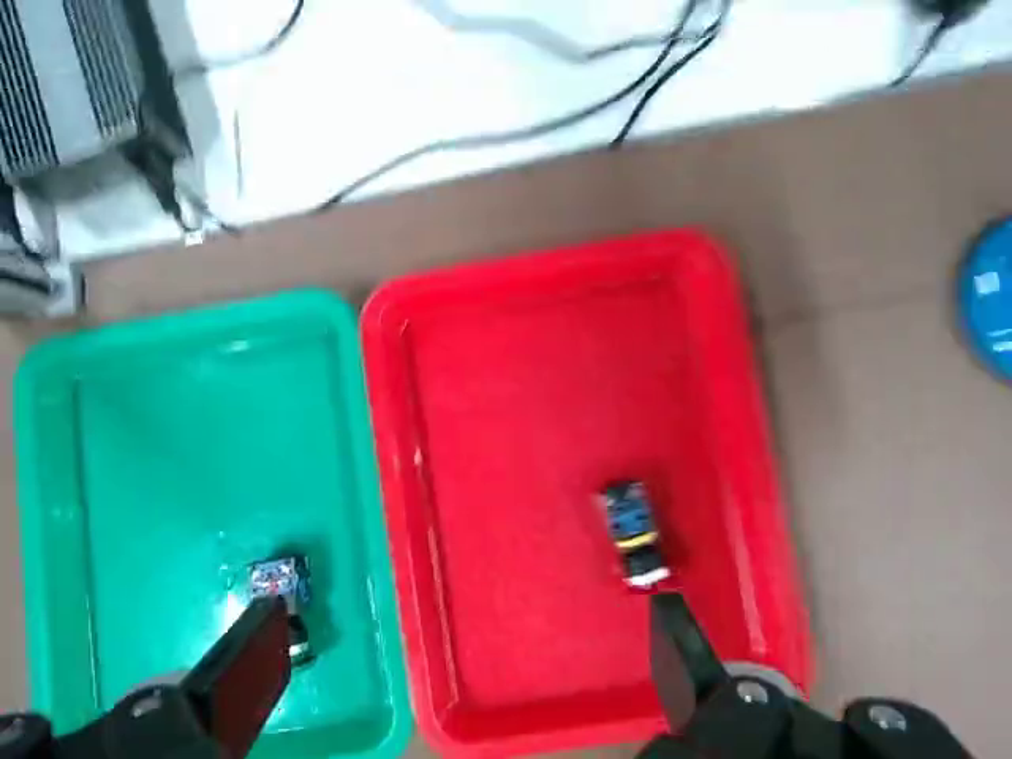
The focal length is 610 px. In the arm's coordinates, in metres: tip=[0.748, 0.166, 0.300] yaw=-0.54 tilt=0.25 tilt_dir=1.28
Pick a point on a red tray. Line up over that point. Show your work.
Red tray: at (535, 380)
Spot straight below the gripper: (523, 506)
Error right in the picture ~ 0.010 m
Error up in the picture ~ 0.091 m
Picture right, in the arm's axes = (cos(yaw), sin(yaw)) = (cos(-0.54), sin(-0.54)) = (0.858, -0.514)
Picture up, in the arm's axes = (-sin(yaw), cos(yaw)) = (0.514, 0.858)
Move = error right * picture right + error up * picture up = 0.010 * (0.858, -0.514) + 0.091 * (0.514, 0.858) = (0.055, 0.073) m
Target = tip + move = (0.748, 0.166) + (0.055, 0.073) = (0.803, 0.239) m
Distance to move = sqrt(0.055**2 + 0.073**2) = 0.091 m
Lined up already (within 0.02 m)? 0.091 >= 0.02, so no
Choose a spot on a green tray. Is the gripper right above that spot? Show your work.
Green tray: at (195, 443)
Spot straight below the gripper: (523, 506)
Error right in the picture ~ -0.248 m
Error up in the picture ~ 0.048 m
Picture right, in the arm's axes = (cos(yaw), sin(yaw)) = (cos(-0.54), sin(-0.54)) = (0.858, -0.514)
Picture up, in the arm's axes = (-sin(yaw), cos(yaw)) = (0.514, 0.858)
Move = error right * picture right + error up * picture up = -0.248 * (0.858, -0.514) + 0.048 * (0.514, 0.858) = (-0.188, 0.169) m
Target = tip + move = (0.748, 0.166) + (-0.188, 0.169) = (0.560, 0.335) m
Distance to move = sqrt((-0.188)**2 + 0.169**2) = 0.253 m
Lined up (within 0.02 m)? 0.253 >= 0.02, so no
